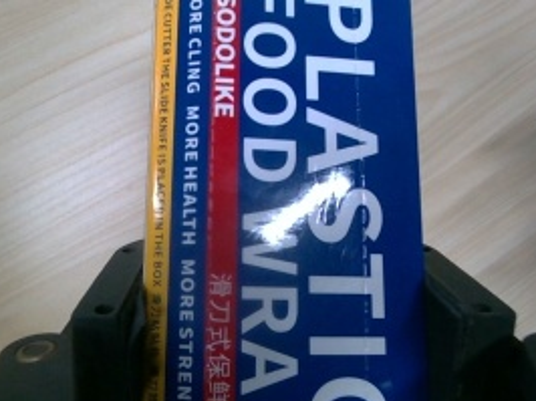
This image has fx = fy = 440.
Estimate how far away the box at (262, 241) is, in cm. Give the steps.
Physical size ≈ 5.4 cm
Opposite edges: (146, 241), (420, 241)
Size in the image = 420 − 146 = 274 px
Depth = focal length × physical size ÷ size in the image = 440 × 5.4 ÷ 274 = 8.7 cm
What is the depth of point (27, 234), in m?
0.261
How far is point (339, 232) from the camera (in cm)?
8.6
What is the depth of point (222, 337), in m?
0.081
